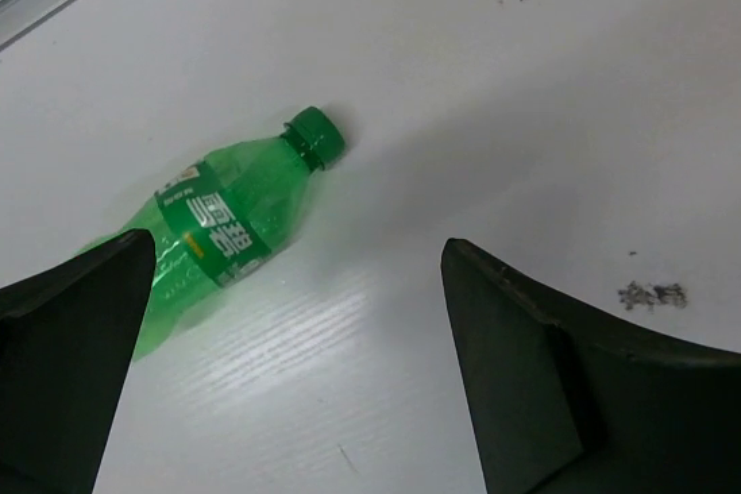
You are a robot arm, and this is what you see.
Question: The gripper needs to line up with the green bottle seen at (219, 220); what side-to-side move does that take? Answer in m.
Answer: 0.039 m to the left, approximately.

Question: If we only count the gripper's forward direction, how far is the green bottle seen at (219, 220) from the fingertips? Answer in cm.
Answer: Estimated 6.0 cm.

